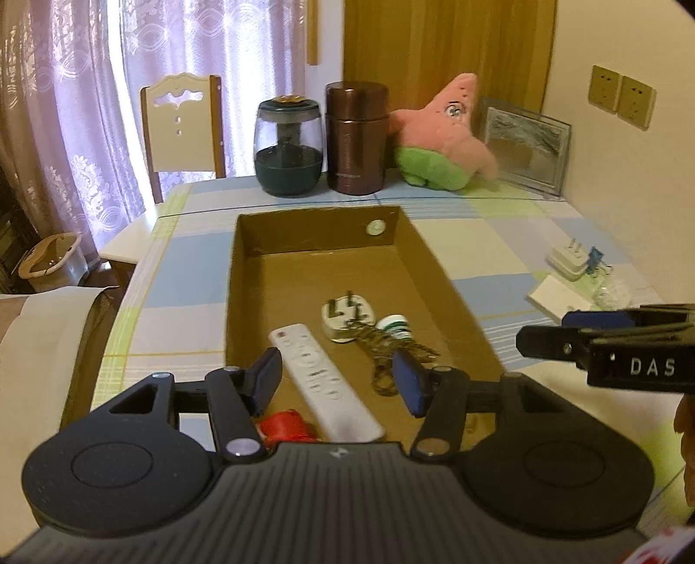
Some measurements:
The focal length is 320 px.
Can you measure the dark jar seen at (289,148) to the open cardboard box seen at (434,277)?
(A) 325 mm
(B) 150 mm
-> (A) 325 mm
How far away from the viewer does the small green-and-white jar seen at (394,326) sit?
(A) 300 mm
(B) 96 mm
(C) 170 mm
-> (A) 300 mm
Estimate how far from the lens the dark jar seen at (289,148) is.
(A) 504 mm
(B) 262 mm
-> (A) 504 mm
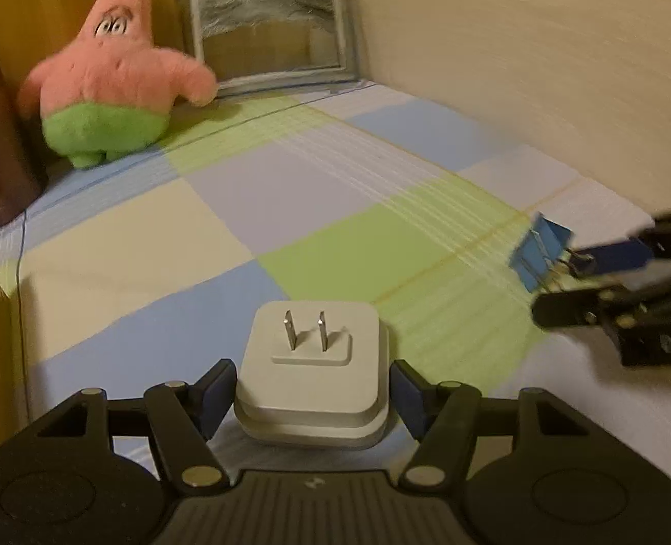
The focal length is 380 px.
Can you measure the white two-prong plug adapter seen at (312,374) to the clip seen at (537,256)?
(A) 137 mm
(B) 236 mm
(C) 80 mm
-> (A) 137 mm
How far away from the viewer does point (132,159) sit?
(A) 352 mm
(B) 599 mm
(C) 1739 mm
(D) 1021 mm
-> (A) 352 mm
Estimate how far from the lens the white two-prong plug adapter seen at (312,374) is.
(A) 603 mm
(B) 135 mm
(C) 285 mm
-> (B) 135 mm
